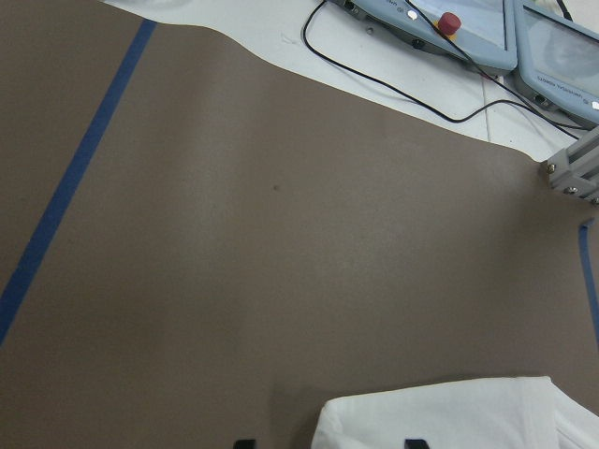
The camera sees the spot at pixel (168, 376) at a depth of 8.9 inches.
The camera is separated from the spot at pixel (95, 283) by 9.3 inches.
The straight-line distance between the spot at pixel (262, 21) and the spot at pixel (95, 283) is 16.5 inches.
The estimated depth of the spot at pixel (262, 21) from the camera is 21.1 inches.
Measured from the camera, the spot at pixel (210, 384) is 9.1 inches away.
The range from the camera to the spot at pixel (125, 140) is 11.0 inches.
